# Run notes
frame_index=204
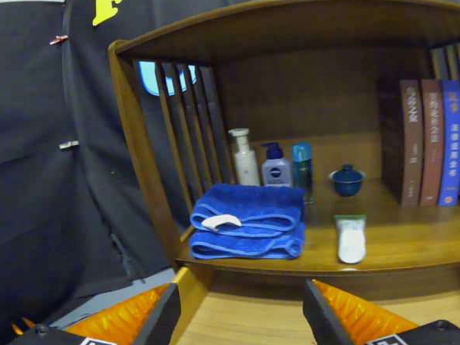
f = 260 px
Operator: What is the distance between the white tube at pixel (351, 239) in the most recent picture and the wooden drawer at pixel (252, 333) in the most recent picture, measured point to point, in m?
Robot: ~0.230 metres
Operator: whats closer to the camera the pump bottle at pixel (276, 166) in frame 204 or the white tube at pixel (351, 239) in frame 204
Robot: The white tube
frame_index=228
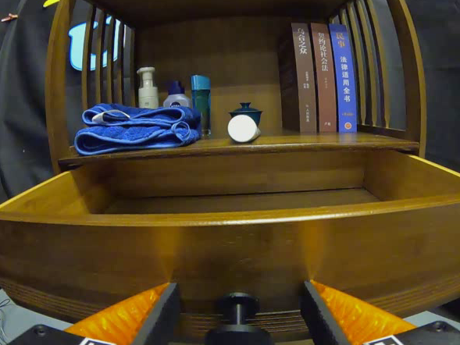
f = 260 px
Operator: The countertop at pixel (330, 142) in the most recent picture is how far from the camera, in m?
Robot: ~0.319 metres
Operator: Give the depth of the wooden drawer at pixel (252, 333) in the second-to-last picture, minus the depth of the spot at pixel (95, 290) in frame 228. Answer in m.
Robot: 0.173 metres
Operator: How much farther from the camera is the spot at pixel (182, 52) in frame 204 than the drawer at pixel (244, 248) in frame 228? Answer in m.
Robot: 0.247 metres
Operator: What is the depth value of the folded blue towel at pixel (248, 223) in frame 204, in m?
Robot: ~0.383 metres
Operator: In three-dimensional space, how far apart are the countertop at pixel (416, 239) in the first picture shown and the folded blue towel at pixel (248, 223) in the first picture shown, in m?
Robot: ~0.272 metres
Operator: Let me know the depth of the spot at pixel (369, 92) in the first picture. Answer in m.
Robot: ~0.490 metres
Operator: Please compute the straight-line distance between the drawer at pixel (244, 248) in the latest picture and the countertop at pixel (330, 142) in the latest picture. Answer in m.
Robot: ~0.240 metres
